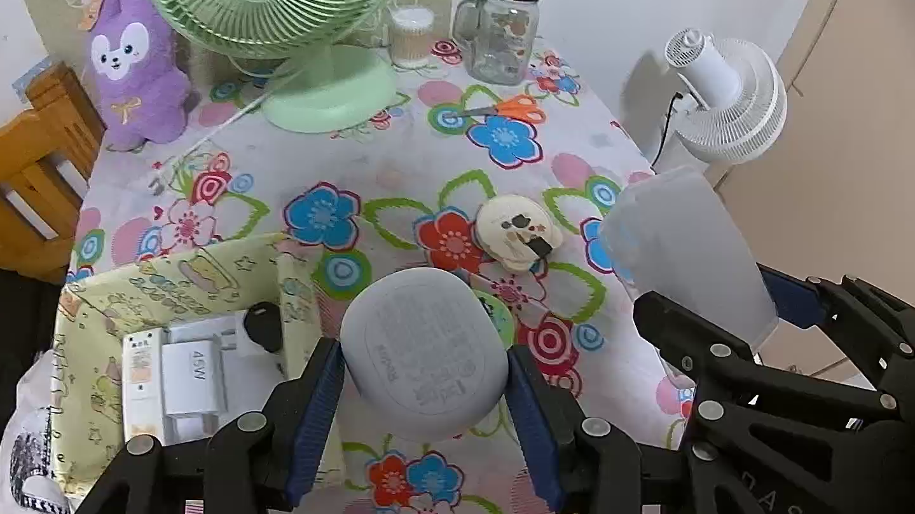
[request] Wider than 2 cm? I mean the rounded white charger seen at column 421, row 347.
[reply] yes
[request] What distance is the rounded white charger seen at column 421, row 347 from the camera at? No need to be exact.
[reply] About 4 in.
